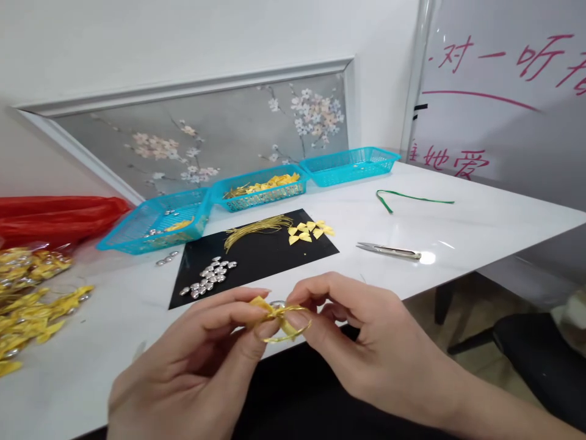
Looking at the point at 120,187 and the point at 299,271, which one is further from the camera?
the point at 120,187

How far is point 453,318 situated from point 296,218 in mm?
889

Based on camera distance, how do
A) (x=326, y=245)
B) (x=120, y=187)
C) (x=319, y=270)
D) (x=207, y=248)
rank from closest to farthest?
(x=319, y=270) < (x=326, y=245) < (x=207, y=248) < (x=120, y=187)

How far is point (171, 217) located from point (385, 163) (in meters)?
0.678

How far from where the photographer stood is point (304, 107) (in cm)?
57.4

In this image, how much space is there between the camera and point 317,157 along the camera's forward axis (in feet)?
2.214

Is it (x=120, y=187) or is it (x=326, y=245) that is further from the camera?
(x=120, y=187)

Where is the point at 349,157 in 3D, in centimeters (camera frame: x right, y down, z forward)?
(20.9, -30.1, 69.1)

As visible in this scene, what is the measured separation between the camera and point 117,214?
1.811 feet

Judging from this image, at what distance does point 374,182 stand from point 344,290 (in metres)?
0.514

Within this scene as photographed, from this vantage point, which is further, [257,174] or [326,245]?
[257,174]

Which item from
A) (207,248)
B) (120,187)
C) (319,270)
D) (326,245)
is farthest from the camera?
(120,187)

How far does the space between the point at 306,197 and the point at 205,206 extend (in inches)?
10.63

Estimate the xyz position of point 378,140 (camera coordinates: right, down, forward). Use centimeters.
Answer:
(32.5, -39.9, 70.7)

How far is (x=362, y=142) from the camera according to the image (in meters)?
0.695

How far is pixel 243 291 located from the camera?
14.9 cm

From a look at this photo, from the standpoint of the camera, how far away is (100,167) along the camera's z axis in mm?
556

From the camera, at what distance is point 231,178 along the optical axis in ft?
2.171

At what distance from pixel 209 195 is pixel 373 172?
0.485 meters

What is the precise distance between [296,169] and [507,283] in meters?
0.864

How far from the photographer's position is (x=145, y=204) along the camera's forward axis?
617 mm

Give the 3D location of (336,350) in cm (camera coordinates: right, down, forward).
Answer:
(2.6, 10.2, 11.2)

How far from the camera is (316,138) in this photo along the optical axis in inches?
25.39
